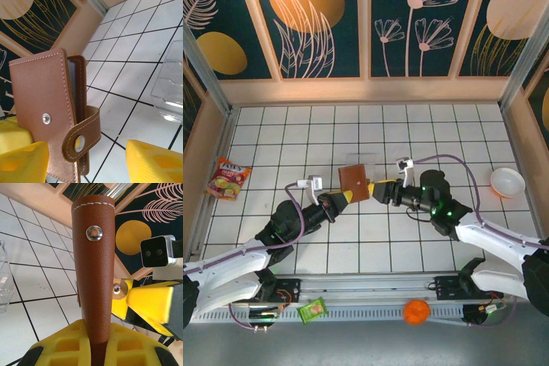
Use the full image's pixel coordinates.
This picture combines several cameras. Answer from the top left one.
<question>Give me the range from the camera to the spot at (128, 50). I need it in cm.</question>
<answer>Approximately 44.8 cm</answer>
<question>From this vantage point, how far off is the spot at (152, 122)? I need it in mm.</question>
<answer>Approximately 283 mm</answer>
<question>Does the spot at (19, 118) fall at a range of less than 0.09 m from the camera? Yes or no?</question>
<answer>No</answer>
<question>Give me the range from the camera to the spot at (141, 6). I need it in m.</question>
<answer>Approximately 0.524 m</answer>
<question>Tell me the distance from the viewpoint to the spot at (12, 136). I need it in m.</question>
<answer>Approximately 0.132 m</answer>
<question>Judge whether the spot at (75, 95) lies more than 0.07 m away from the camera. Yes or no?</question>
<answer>Yes</answer>
